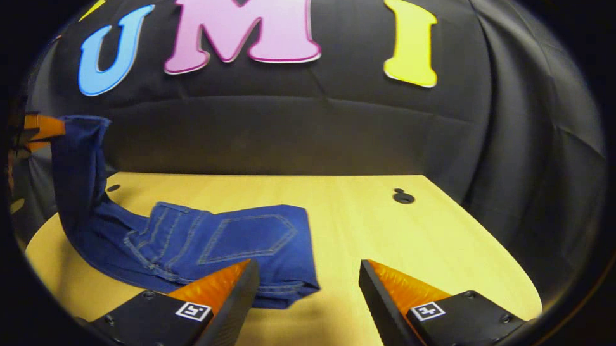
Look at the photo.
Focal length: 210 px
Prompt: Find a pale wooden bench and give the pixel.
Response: 378,221

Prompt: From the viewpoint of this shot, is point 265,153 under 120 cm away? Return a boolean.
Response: true

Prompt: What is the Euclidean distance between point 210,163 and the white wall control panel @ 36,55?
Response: The camera can't see the white wall control panel from here.

